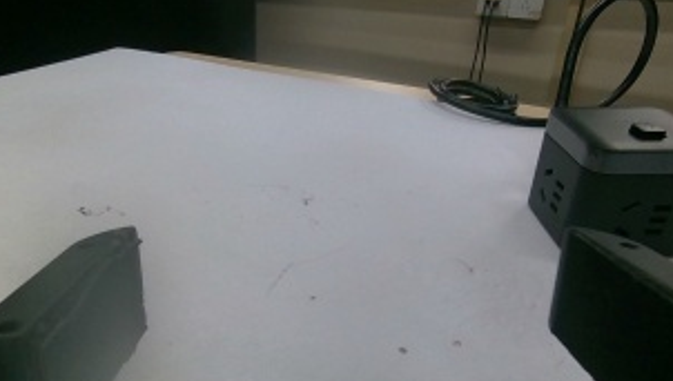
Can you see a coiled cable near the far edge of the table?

Yes, there is one.

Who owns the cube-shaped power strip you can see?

I can't tell who owns the power strip from the photo.

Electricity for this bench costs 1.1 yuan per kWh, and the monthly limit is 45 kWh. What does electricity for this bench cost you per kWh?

1.1 yuan per kWh

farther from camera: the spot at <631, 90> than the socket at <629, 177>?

Yes.

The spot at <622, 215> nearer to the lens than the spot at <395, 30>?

Yes.

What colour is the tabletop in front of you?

The tabletop is white.

